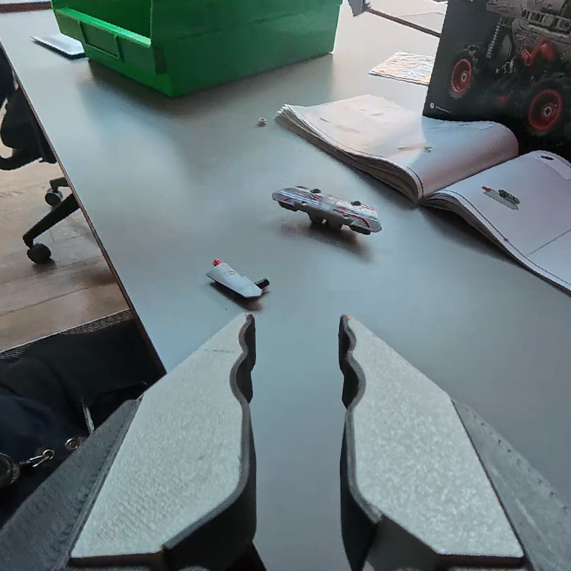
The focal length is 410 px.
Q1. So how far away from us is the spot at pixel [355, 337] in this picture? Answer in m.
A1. It's roughly 0.12 m from the lens.

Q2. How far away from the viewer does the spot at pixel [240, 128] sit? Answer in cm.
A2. That's 44 cm.

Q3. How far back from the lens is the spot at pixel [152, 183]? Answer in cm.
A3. Roughly 35 cm.

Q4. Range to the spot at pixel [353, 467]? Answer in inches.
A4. About 3 in from the camera.

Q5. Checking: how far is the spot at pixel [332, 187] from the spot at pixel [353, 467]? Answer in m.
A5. ~0.30 m

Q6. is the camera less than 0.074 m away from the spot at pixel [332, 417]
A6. no

